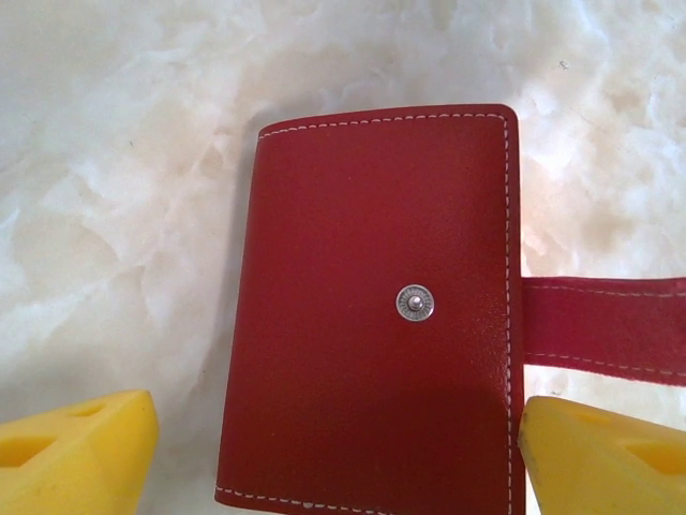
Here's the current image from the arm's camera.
[request] From where this photo was taken, how far away is point [430, 179], in centimetres? Tell me briefly.
[reply] Measured from the camera, point [430, 179] is 10.7 centimetres away.
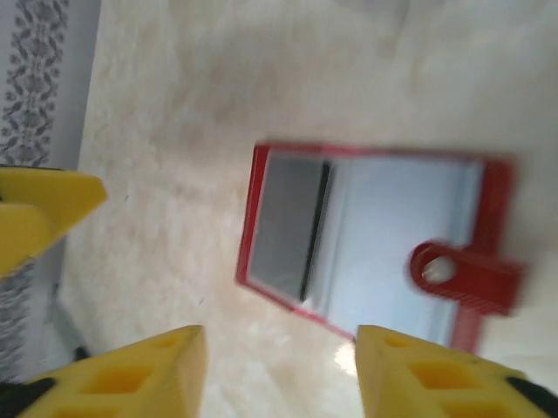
[request] From where this photo was taken, how far away is point [249, 314], in centimetres? Tell me briefly.
[reply] Measured from the camera, point [249, 314] is 25.2 centimetres away.
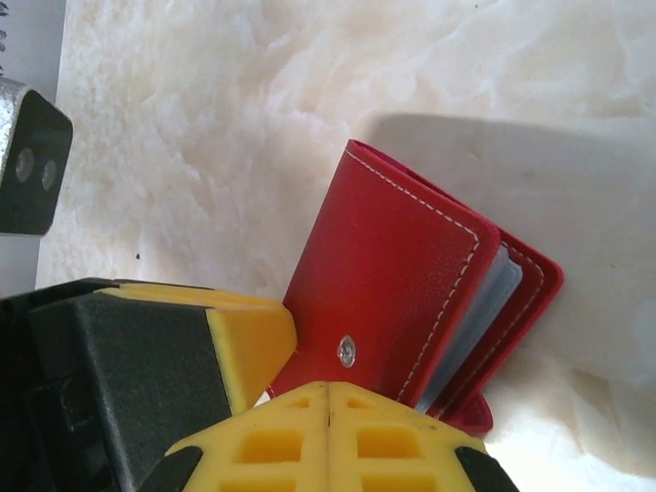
[request] From where this photo was taken, how far away is point [403, 396], in centimetres? Tell me briefly.
[reply] Measured from the camera, point [403, 396] is 9.7 centimetres away.
